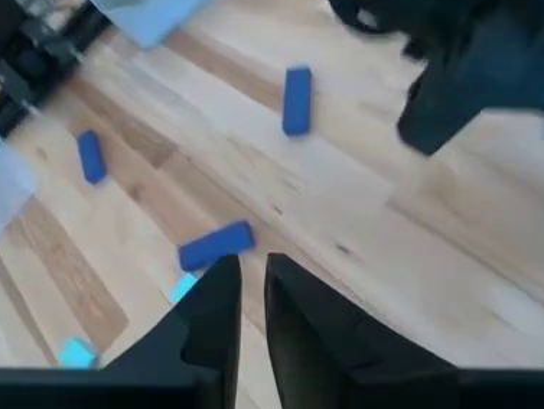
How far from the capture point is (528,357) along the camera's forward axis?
34.1 centimetres

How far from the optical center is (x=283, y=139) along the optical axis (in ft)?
1.608

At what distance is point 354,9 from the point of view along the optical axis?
0.854 ft

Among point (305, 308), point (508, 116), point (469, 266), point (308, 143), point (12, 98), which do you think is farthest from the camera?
point (12, 98)

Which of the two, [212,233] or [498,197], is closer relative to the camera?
[498,197]

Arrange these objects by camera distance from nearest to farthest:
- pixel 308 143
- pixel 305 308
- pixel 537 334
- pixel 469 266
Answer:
pixel 305 308
pixel 537 334
pixel 469 266
pixel 308 143

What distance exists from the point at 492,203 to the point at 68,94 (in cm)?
57.4

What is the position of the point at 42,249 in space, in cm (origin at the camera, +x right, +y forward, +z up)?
(-28.5, 54.9, -5.6)

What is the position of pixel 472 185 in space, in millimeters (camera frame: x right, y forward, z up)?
(160, 403, 16)

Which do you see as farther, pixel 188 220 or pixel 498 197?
pixel 188 220

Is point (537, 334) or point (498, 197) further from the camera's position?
point (498, 197)

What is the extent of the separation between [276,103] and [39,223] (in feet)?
1.106

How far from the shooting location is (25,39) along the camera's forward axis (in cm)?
63.1

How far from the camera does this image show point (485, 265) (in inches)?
14.74

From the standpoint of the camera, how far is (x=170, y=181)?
1.711 ft

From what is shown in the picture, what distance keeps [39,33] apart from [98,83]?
135mm

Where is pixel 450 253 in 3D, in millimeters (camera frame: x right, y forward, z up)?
(137, 386, -38)

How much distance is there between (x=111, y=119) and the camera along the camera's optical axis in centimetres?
60.5

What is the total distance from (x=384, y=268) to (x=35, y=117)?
0.560 m

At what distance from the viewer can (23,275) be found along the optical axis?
54.3 cm

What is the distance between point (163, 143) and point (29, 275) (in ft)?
0.755

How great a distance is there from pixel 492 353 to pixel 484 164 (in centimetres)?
15.0

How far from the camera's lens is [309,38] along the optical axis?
0.536 m
